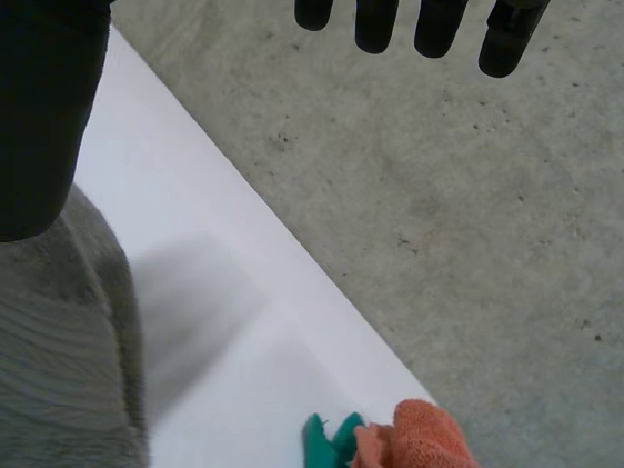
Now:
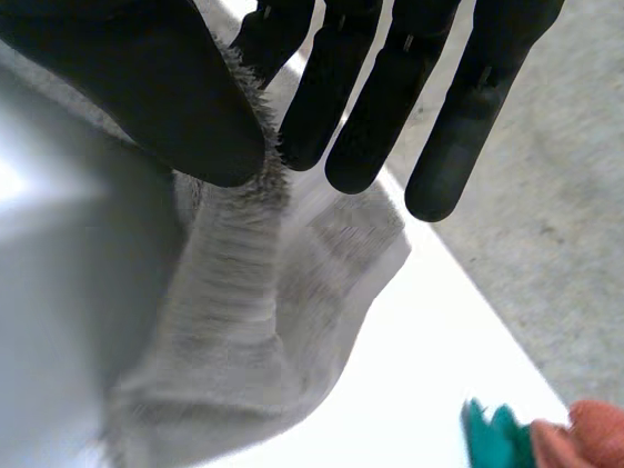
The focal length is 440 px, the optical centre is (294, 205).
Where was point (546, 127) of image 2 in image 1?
[393, 151]
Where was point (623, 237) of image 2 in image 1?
[463, 244]
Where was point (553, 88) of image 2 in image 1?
[395, 116]
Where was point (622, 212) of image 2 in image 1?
[460, 223]
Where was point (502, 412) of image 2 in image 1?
[349, 420]
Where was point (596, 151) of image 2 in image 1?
[435, 170]
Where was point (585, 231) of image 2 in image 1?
[433, 241]
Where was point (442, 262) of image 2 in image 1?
[311, 282]
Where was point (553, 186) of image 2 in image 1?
[404, 203]
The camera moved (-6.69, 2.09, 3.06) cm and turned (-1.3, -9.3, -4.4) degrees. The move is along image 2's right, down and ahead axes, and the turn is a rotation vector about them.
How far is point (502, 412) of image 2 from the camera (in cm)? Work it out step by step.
Match in image 1: (349, 420)
Lens distortion: small
Without the rotation = (349, 420) rotated by (1.3, 9.3, 4.4) degrees = (406, 421)
Shift in x = 406 - 502 = -96 px
Pixels from centre = 406 - 294 = 112 px
Depth = (focal length · move right - pixels from centre · move ahead) / shift = (440 · (-6.69) - 112 · 3.06) / (-96) = (-2943.6 - 342.72) / (-96) = -3286.32 / (-96) = 34.2 cm
